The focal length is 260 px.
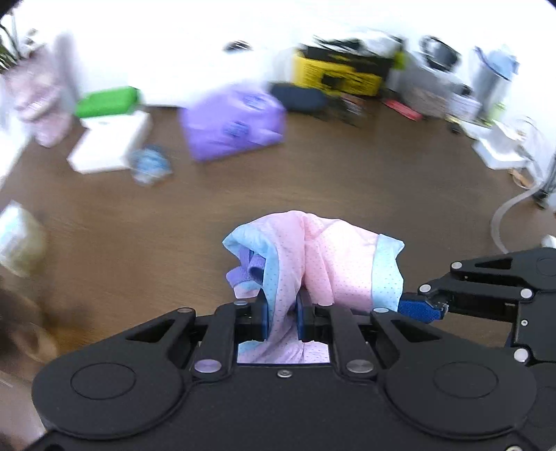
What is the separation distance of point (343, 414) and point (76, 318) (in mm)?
313

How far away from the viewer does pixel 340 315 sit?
0.300ft

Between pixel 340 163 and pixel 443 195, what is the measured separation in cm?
17.2

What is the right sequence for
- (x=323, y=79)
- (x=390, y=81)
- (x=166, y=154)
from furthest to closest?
(x=390, y=81), (x=323, y=79), (x=166, y=154)

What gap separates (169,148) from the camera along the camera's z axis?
359 millimetres

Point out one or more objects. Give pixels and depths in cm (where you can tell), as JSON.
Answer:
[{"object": "yellow-and-black box", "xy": [337, 72], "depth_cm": 41.2}, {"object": "pink mesh garment", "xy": [329, 256]}, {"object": "brown wooden floor", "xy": [346, 166], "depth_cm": 35.9}, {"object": "purple package", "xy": [232, 125], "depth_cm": 30.5}, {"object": "dark cushion", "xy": [299, 98], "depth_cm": 41.0}, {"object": "green box", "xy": [104, 101], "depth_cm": 35.6}]

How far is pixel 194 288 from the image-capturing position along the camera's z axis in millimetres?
251

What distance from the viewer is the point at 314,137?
0.387 meters

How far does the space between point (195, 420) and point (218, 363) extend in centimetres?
2.0

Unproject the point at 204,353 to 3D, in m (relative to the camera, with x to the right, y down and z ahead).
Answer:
(-0.023, 0.035, 0.065)

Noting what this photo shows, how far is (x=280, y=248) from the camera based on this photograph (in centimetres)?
12.6

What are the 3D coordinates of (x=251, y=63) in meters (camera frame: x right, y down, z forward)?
(-0.043, -0.212, 0.280)

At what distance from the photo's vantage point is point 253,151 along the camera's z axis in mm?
361

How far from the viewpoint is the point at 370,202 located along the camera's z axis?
12.85 inches

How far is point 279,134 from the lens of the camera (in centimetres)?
35.3

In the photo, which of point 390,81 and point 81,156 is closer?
point 81,156

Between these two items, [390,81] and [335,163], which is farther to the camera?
[390,81]

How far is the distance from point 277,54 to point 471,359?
55.8 centimetres
